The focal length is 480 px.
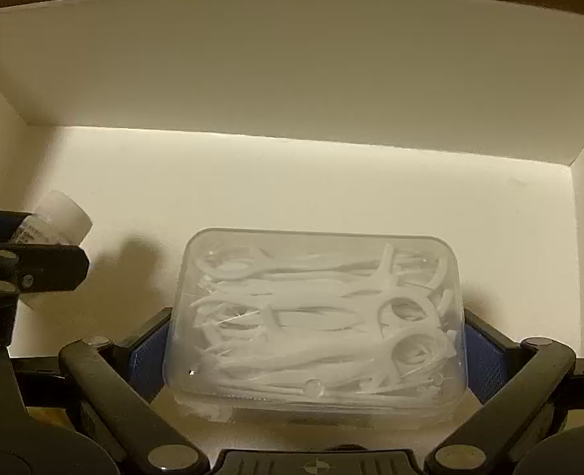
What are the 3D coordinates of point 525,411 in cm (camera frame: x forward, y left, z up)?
(6.5, -3.5, -2.7)

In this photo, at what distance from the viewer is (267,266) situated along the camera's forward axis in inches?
5.20

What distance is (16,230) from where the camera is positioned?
0.183 m

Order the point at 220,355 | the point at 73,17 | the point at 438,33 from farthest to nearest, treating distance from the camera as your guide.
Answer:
1. the point at 73,17
2. the point at 438,33
3. the point at 220,355

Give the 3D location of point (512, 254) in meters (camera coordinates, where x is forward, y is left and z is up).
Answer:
(0.221, -0.106, -0.010)

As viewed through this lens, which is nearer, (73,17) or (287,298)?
(287,298)

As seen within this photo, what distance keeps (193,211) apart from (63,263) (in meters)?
0.087

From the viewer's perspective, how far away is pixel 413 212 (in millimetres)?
235

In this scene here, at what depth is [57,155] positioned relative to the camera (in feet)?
0.906

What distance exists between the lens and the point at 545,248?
21.9 cm

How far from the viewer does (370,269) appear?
13.0 centimetres

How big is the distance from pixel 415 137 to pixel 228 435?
0.163 m

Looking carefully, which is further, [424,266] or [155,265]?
[155,265]

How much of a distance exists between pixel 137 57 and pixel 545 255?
218 mm

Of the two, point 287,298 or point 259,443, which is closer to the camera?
point 287,298

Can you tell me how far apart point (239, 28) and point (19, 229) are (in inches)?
4.85

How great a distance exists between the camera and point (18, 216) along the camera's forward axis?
0.187 meters

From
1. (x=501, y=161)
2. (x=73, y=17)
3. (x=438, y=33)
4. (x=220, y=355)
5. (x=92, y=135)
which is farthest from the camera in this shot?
(x=92, y=135)

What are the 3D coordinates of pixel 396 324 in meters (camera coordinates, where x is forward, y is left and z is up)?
(0.122, -0.026, -0.022)

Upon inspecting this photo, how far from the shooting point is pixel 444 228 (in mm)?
230

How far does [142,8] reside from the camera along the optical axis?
18.1 centimetres

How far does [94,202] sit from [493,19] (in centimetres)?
22.0

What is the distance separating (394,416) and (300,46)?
0.146 meters
